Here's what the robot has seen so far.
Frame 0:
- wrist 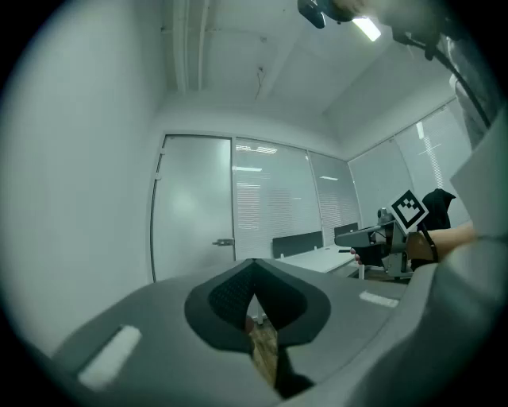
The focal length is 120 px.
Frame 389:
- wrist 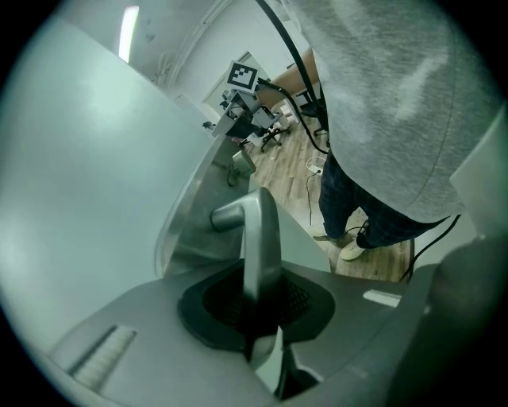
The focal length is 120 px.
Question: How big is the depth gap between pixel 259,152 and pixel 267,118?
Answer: 6 feet

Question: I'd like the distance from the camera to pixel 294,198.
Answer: 4 feet

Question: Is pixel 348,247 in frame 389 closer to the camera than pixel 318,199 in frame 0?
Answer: yes

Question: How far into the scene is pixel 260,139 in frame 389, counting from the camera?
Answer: 8 feet

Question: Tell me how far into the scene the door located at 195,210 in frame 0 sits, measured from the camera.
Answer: 4 feet

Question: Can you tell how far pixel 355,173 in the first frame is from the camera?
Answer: 7 feet

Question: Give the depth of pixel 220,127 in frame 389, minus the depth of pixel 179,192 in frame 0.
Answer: -3 feet

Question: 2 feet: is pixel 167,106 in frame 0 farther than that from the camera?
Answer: yes

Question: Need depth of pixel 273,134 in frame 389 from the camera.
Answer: 7 feet

